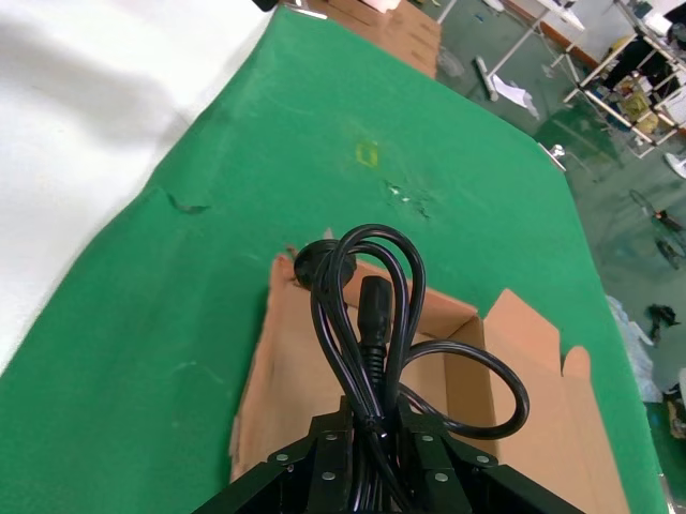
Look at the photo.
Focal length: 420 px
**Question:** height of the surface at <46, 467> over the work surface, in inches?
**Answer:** 0.0

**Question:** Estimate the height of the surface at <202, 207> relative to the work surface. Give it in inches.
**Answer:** 0.6

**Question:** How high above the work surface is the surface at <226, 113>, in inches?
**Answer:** 1.1

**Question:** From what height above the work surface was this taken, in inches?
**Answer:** 12.3

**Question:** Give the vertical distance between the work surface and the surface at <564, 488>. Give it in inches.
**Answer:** 0.8

